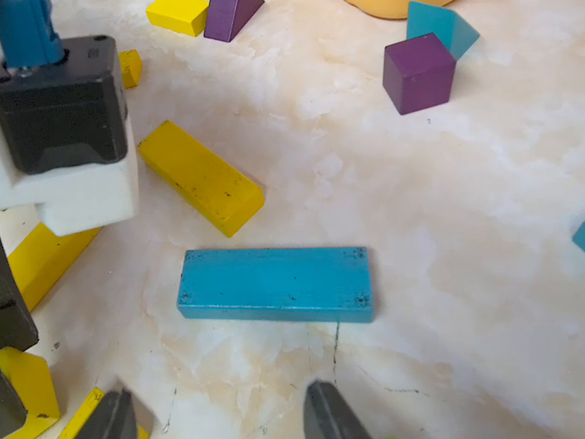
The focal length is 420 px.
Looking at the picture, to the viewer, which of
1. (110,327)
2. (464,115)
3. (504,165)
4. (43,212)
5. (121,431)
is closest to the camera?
(121,431)

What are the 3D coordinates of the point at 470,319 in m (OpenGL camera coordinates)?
(0.074, -0.039, -0.204)

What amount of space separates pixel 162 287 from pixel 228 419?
0.07m

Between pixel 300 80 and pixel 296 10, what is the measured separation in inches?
3.40

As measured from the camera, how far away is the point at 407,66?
0.25 m

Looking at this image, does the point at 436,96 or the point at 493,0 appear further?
the point at 493,0

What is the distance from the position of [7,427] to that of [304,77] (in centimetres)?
25.5

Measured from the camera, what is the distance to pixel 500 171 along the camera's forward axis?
24.1 centimetres

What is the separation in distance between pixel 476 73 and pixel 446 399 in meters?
0.19

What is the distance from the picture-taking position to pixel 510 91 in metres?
0.27

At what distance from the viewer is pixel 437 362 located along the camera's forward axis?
0.640ft

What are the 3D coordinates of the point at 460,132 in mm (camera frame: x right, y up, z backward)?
(93, 49, -258)

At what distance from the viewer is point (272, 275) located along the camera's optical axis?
0.674 ft

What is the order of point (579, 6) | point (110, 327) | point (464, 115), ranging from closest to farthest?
point (110, 327) < point (464, 115) < point (579, 6)

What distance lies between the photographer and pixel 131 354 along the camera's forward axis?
0.679 feet

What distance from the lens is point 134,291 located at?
0.738 ft

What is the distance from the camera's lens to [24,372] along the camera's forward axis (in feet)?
0.59

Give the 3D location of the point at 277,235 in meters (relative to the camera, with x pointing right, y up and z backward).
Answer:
(-0.010, -0.007, -0.234)

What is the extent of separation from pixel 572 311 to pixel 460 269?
0.04 metres

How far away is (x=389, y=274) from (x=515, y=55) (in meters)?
0.17

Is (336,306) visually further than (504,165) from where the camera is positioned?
No

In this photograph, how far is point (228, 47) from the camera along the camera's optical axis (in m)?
0.33

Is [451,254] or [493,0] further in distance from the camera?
[493,0]
